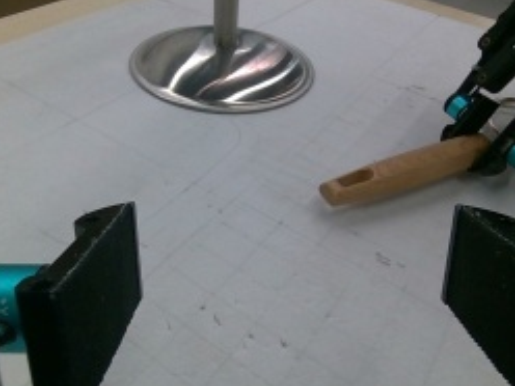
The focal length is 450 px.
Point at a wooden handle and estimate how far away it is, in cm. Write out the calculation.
Position in the image: (424, 164)
Edges: (400, 154), (411, 187)
Apparent size = √((411 − 400)² + (187 − 154)²) = 35 px
Real size ≈ 2.1 cm
Distance from the camera = focal length × real size / apparent size = 450 × 2.1 / 35 = 27.0 cm
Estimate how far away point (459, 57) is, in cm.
42.9
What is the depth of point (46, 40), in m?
0.377
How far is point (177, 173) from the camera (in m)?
0.269
